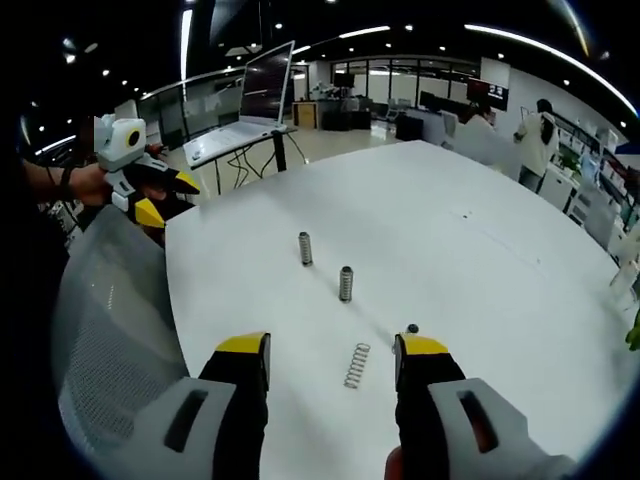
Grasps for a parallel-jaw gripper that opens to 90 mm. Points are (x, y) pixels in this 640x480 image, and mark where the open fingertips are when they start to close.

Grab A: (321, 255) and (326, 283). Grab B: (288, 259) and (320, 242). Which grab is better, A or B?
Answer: B

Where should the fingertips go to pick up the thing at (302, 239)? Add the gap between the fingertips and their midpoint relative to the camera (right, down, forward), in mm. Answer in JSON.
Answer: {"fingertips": [[290, 254], [322, 247]], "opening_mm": 48, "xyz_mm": [-31, 9, 307]}

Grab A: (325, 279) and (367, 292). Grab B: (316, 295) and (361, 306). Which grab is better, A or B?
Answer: A

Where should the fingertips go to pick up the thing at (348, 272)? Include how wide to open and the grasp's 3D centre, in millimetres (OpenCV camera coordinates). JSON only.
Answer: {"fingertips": [[330, 287], [360, 285]], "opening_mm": 37, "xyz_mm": [22, 52, 257]}

